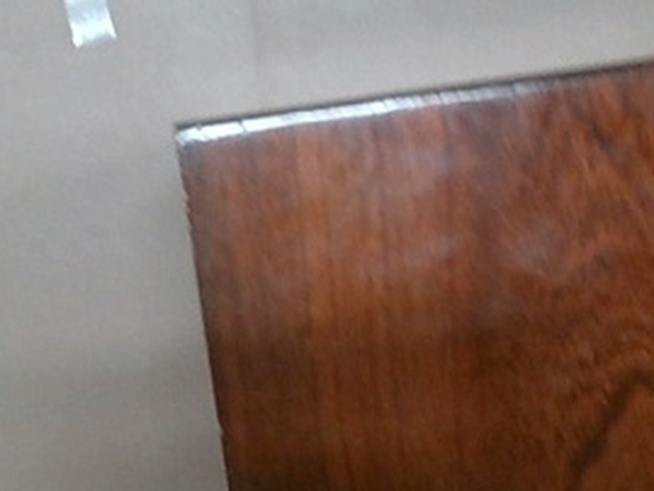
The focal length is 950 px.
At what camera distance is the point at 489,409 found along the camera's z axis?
355 mm

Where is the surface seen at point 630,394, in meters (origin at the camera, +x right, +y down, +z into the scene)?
(0.112, 0.055, 0.358)

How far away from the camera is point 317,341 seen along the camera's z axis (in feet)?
1.144

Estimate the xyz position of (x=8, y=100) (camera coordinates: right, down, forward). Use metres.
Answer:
(-0.185, -0.084, 0.536)

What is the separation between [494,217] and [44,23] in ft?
1.027

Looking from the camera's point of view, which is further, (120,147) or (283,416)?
(120,147)

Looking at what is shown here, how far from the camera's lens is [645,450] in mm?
360

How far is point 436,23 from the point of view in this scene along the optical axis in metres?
0.548

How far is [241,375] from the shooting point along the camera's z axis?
34.8 cm

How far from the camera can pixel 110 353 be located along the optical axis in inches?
21.83

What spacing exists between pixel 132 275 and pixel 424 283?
252 millimetres

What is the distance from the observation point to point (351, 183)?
34.4cm

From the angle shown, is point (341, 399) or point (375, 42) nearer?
point (341, 399)

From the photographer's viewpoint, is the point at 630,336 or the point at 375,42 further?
the point at 375,42

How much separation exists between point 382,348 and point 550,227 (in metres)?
0.076

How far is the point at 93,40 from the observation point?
535 millimetres

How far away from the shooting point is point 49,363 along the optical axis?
0.553 m

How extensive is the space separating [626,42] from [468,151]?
257 mm

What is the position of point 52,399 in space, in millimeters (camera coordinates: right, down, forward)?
(-165, 92, 555)

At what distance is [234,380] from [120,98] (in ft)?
0.819

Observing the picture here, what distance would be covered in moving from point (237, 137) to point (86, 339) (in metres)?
0.257
